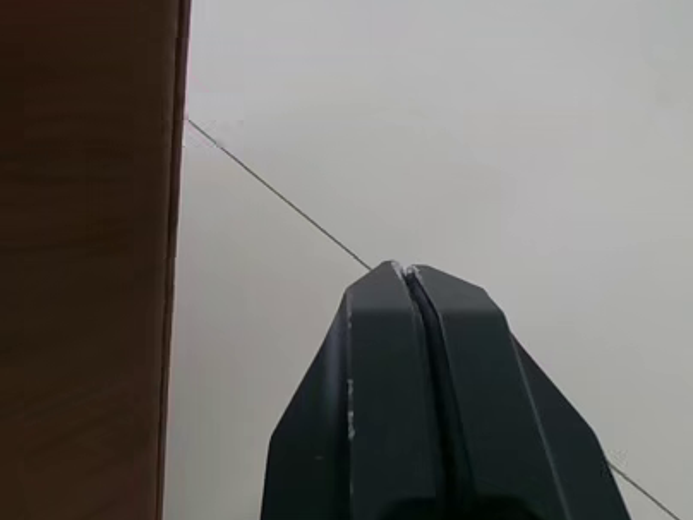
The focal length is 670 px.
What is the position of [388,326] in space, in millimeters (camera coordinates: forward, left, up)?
(72, -4, -7)

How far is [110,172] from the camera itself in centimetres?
8.0

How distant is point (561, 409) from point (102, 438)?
0.07 m

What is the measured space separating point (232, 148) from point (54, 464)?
226mm

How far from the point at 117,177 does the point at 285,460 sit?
40 mm

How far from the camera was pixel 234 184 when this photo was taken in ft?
0.97

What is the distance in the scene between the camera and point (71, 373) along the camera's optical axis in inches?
3.71

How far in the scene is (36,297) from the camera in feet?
0.28

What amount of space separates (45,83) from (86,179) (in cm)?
1.3

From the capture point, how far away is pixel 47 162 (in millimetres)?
75

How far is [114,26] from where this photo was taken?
0.232ft

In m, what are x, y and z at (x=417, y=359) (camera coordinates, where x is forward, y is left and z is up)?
(0.069, -0.007, -0.010)

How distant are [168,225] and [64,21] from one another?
0.03 metres

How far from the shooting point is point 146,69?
75 mm

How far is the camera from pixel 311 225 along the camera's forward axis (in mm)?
283

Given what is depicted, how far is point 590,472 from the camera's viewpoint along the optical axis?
0.06 meters

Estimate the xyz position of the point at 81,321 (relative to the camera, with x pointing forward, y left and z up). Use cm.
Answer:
(9.0, 3.6, -0.8)
